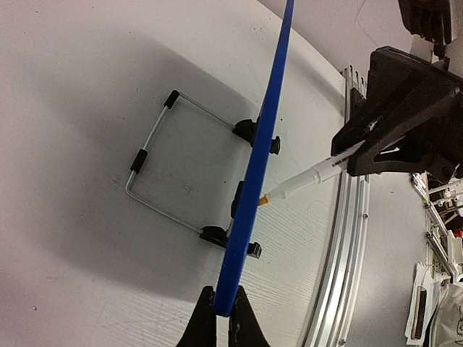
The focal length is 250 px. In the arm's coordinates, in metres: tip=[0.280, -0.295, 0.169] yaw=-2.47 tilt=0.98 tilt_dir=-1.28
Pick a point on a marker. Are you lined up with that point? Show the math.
Marker: pixel (331, 166)
Going straight down, the gripper lands at: (148, 280)
Error right in the image ≈ 0.049 m
Error up in the image ≈ 0.058 m
Image right, in the arm's axes = (cos(yaw), sin(yaw)) = (cos(-2.47), sin(-2.47)) = (-0.783, -0.622)
Image up, in the arm's axes = (-sin(yaw), cos(yaw)) = (0.622, -0.783)
Move = error right × image right + error up × image up = 0.049 × (-0.783, -0.622) + 0.058 × (0.622, -0.783) = (-0.002, -0.076) m
New position = tip + move = (0.280, -0.295) + (-0.002, -0.076) = (0.278, -0.371) m
Distance to move = √((-0.002)² + (-0.076)²) = 0.076 m
Lined up (within 0.02 m)? 0.076 ≥ 0.02, so no
